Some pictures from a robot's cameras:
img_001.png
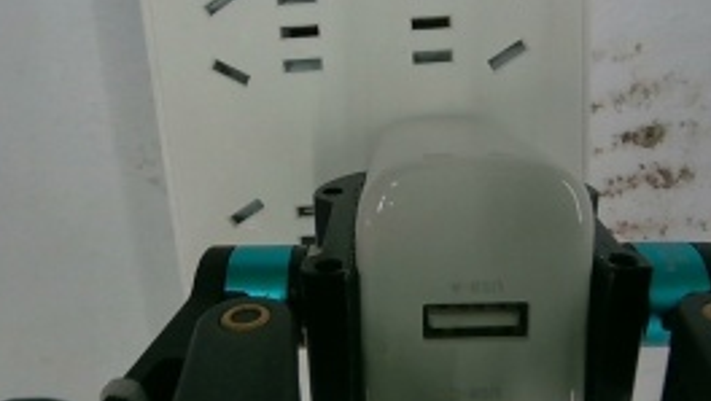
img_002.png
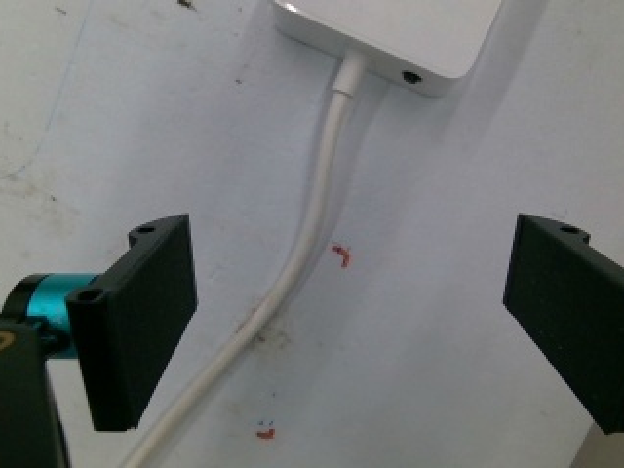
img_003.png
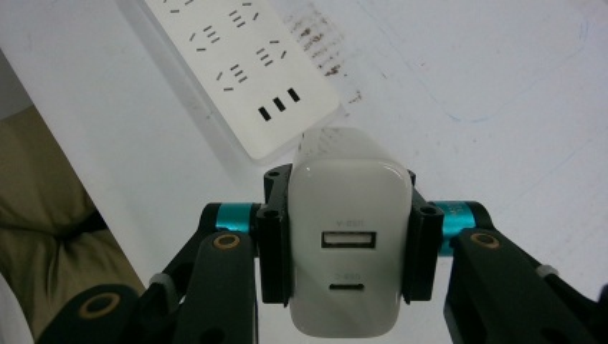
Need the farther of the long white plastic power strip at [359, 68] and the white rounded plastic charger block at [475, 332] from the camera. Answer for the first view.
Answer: The long white plastic power strip
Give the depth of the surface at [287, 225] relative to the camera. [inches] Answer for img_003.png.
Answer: 3.1 inches
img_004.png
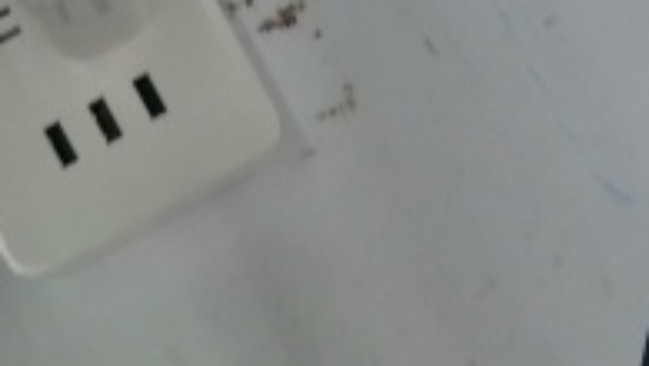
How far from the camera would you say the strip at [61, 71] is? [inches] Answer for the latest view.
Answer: 7.7 inches
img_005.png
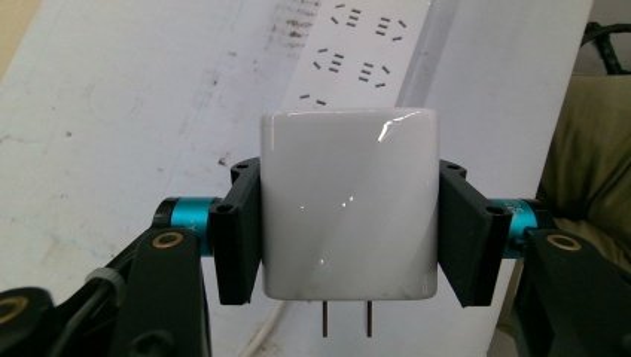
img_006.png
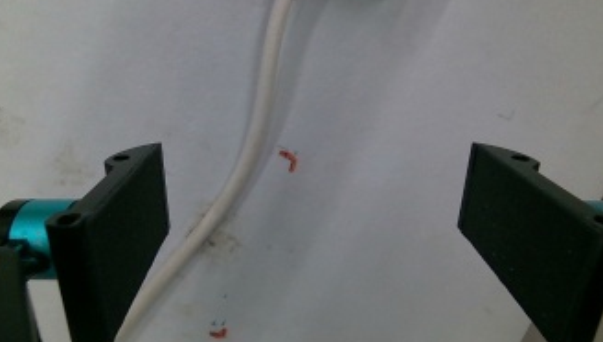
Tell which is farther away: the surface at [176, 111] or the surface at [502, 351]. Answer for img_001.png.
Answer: The surface at [176, 111]
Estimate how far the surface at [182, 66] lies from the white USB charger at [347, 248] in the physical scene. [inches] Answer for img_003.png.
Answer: 10.4 inches
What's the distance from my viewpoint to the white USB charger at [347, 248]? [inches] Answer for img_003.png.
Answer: 3.1 inches
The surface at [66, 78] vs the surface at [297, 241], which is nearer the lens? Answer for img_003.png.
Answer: The surface at [297, 241]
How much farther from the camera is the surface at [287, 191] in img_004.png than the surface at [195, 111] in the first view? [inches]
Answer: 4.3 inches
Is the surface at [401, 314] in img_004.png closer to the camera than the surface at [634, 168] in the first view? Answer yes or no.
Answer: No
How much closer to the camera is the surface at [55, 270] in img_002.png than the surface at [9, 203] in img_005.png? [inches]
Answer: 3.7 inches
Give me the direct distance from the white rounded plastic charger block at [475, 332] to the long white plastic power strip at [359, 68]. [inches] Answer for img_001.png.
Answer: 2.3 inches
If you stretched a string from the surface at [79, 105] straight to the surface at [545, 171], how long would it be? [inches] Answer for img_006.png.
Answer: 8.7 inches
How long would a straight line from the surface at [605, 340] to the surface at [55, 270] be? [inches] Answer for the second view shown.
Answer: 8.6 inches
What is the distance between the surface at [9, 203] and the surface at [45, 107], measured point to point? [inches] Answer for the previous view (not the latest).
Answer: 3.7 inches
